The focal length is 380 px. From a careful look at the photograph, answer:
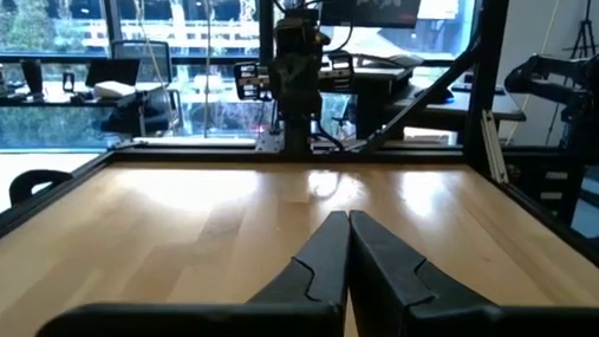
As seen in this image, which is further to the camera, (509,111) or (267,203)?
(509,111)

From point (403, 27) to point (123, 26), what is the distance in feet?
8.999

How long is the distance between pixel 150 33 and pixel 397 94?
2816mm

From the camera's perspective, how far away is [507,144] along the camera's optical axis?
0.811m

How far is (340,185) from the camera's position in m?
0.653

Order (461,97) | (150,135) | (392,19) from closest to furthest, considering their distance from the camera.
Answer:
(461,97), (392,19), (150,135)

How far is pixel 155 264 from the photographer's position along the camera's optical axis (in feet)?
1.417

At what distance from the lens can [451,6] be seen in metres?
3.243

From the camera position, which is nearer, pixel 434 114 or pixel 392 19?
pixel 434 114

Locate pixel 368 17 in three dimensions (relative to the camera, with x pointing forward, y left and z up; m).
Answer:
(1.179, -0.215, 0.474)

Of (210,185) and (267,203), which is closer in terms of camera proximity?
(267,203)

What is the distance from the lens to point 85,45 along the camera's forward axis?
324.6 centimetres

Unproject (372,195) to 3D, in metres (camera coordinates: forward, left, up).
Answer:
(0.615, -0.118, -0.044)

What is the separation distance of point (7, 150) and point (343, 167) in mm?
3702

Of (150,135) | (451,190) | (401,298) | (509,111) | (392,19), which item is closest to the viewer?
(401,298)

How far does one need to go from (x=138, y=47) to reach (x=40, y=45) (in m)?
0.788

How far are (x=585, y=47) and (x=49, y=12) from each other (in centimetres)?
438.1

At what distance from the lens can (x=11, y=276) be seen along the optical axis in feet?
1.350

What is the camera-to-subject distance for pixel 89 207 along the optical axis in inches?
22.41

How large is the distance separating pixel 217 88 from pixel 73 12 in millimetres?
1289

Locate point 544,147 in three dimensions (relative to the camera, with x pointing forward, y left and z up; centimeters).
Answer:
(79.2, -52.4, 4.5)

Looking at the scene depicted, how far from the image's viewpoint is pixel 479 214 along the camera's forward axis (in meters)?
0.550

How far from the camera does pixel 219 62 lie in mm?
3390
